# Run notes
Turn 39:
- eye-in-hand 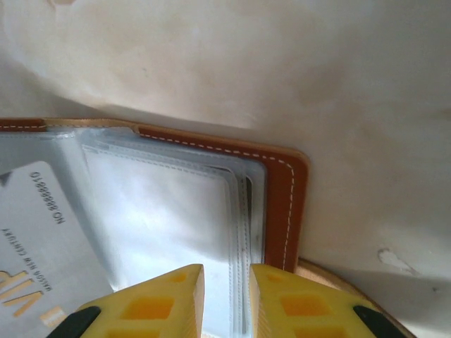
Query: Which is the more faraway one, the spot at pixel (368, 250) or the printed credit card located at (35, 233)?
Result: The printed credit card located at (35, 233).
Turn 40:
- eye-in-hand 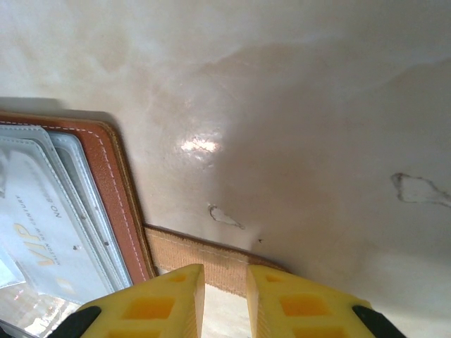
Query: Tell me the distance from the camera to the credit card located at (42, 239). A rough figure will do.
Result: 115 millimetres.
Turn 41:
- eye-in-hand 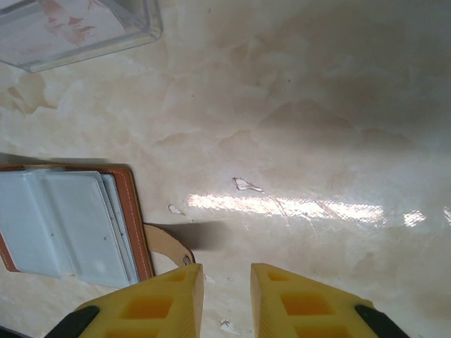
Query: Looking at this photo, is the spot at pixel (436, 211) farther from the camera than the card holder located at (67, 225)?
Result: Nope.
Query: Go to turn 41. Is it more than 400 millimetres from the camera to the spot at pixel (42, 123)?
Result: Nope.
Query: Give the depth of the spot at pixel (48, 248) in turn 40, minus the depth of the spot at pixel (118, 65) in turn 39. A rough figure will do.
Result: 28 millimetres.
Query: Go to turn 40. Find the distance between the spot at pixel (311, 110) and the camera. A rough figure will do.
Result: 61 millimetres.
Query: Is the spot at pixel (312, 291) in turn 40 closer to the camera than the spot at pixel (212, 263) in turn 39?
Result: Yep.
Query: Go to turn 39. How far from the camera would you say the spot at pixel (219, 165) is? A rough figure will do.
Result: 78 millimetres.
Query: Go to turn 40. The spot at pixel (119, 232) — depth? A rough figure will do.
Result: 101 millimetres.
